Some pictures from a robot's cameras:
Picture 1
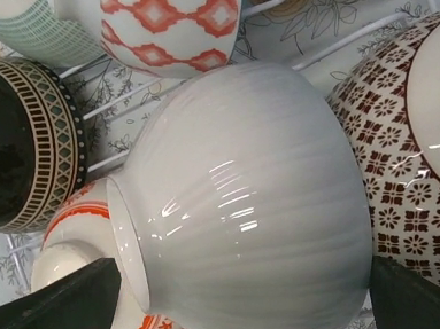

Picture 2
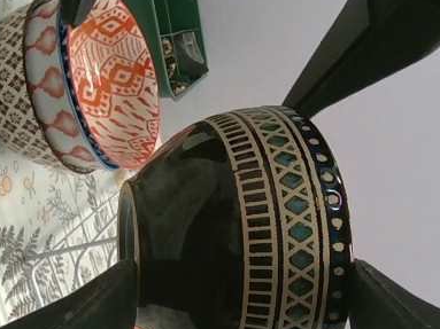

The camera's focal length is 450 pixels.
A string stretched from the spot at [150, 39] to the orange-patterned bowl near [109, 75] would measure 10.1 cm.
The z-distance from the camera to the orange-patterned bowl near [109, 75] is 36.1 cm.
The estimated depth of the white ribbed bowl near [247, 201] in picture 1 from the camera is 13.0 cm.
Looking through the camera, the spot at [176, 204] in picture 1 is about 13.7 cm away.
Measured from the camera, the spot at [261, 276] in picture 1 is 13.1 cm away.
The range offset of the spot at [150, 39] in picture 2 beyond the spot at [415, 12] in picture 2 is 30.4 cm.
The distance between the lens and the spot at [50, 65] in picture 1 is 28.5 cm.
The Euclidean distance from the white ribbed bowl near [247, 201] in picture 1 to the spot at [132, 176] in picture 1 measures 4.3 cm.
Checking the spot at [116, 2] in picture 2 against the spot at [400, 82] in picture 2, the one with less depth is the spot at [116, 2] in picture 2.
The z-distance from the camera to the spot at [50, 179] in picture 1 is 26.2 cm.
